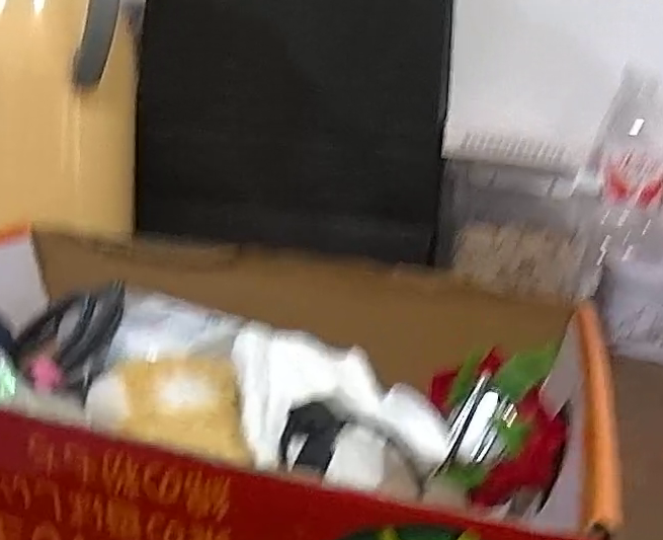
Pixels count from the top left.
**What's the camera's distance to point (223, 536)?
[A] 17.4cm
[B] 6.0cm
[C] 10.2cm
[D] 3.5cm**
A

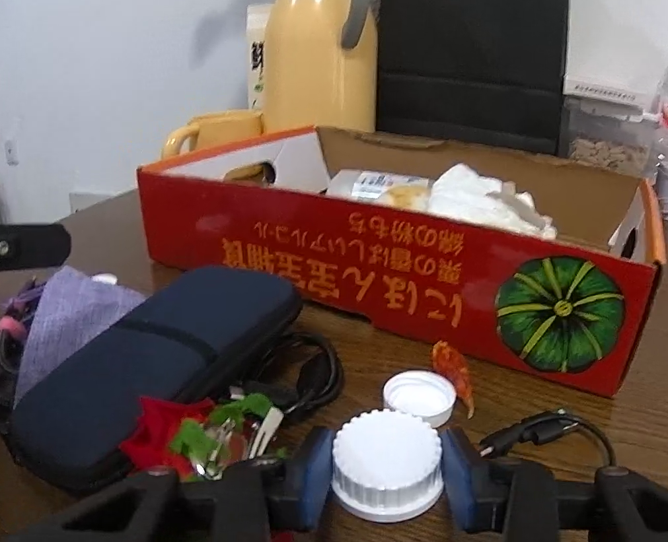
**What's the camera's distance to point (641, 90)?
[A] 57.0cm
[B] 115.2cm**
A

